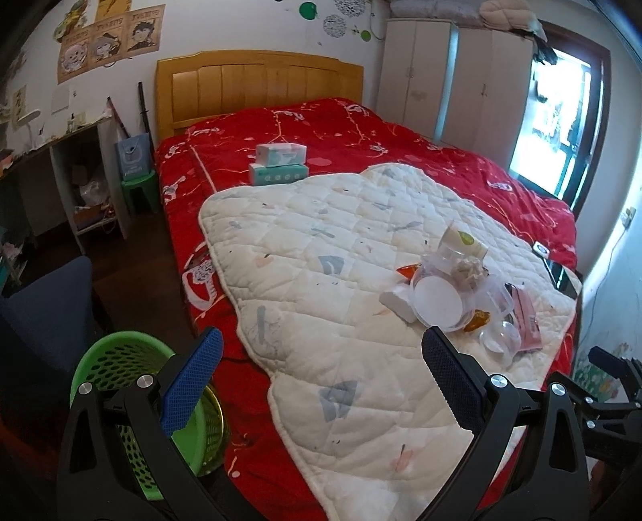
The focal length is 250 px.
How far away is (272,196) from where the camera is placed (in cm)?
53.2

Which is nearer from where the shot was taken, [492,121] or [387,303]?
[387,303]

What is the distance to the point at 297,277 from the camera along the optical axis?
32.9 cm

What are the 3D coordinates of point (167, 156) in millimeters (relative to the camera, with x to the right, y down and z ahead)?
(-827, -548, 1044)

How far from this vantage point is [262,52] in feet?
4.274

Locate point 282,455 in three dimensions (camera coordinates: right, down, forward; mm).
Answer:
(-42, 207, 197)

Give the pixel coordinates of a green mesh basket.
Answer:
(120, 361)

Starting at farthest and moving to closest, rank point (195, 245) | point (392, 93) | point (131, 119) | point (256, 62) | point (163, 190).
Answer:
point (392, 93) > point (256, 62) > point (131, 119) > point (163, 190) > point (195, 245)

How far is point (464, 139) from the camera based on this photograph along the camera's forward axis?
1.652 meters

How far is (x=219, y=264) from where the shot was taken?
1.241 feet

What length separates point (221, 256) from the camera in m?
0.384

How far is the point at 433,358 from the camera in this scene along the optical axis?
9.6 cm

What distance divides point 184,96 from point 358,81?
4.953 feet

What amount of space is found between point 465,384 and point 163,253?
55.09 inches

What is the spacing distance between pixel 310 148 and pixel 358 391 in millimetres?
978

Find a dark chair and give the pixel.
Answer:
(48, 313)

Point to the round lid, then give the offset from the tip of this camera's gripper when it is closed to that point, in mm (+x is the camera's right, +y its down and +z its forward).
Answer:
[437, 303], offset (144, 21, 153)

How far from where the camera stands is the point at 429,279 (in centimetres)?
30.5

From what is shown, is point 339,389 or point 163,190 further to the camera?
point 163,190

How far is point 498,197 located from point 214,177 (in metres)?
1.096
